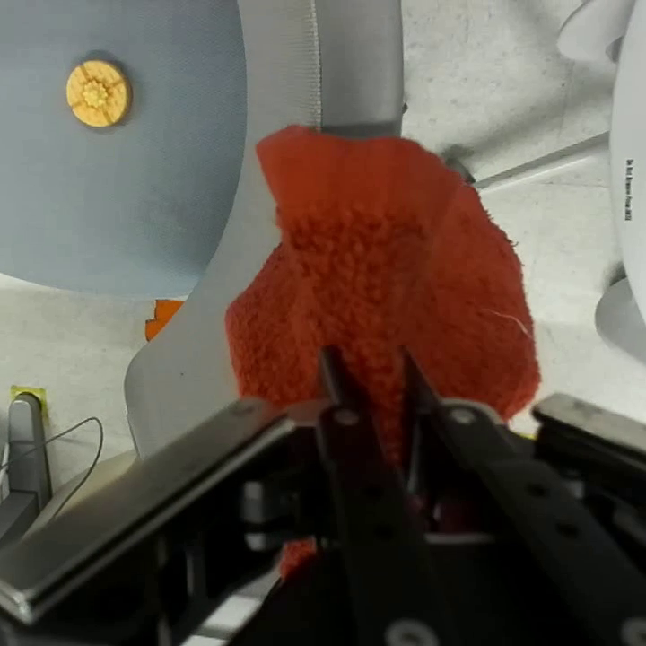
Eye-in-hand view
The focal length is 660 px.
**The yellow disc — how wide is it in reality? Measure in centimeters. Tell me briefly.**
It's about 7.3 cm across.

**Hey, which is nearer the camera, the towel or the yellow disc? Tell me briefly.**
Pretty sure it's the towel.

**What's the length of the vector from the yellow disc seen at <97, 82> to the towel seen at <388, 276>? Measure in centimeters. Tell me briefly.**
I get 66.0 cm.

